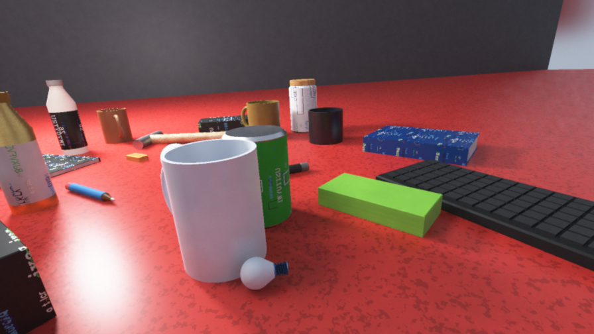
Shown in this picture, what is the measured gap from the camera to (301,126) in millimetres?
795

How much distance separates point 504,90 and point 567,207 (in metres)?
1.652

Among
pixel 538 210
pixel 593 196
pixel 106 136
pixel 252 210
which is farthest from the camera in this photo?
pixel 106 136

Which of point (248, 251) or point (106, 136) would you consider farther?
point (106, 136)

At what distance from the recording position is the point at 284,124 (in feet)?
3.106

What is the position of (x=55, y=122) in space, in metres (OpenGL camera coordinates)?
(-0.576, 0.107, -0.673)

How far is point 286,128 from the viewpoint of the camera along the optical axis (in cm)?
89.1

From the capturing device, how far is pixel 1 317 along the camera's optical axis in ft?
0.641

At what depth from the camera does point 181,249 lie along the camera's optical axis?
0.256 meters

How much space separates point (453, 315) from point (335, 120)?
0.502m

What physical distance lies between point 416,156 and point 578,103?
1.013m

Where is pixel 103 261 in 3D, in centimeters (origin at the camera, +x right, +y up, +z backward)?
(-19.6, -9.6, -28.7)

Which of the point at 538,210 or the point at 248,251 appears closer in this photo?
the point at 248,251

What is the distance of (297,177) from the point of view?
482 mm

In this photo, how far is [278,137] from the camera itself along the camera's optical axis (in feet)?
0.993

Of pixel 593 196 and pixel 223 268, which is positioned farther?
pixel 593 196

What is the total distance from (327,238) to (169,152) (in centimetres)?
18.1

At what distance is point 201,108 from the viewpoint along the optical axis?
152.7 centimetres

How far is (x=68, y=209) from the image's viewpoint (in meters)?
0.406

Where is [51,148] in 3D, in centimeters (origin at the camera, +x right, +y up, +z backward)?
(-68.8, 5.3, -79.1)

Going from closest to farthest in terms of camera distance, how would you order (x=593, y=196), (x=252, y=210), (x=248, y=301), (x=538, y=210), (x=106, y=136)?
(x=248, y=301)
(x=252, y=210)
(x=538, y=210)
(x=593, y=196)
(x=106, y=136)

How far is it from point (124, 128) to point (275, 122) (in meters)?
0.439

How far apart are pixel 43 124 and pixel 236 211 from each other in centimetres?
149.6
